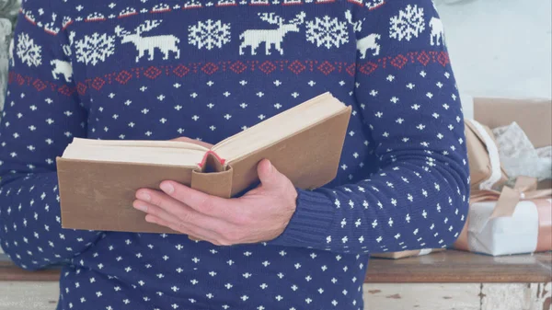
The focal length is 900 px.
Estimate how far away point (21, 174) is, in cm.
142.2
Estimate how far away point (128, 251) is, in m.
1.34
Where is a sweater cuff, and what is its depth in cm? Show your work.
Location: (307, 222)
Edges: (290, 246), (326, 196)
Size in pixels = sqrt((326 - 290)^2 + (246 - 196)^2) = 62 px
Real size ≈ 8.1 cm
Distance from the camera = focal length * real size / size in pixels = 900 * 8.1 / 62 = 117.6 cm
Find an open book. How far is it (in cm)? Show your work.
Location: (198, 165)
Edges: (60, 195), (344, 132)
Size in pixels = sqrt((344 - 60)^2 + (195 - 132)^2) = 291 px
Real size ≈ 35.7 cm
Distance from the camera = focal length * real size / size in pixels = 900 * 35.7 / 291 = 110.4 cm
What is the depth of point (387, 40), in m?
1.30
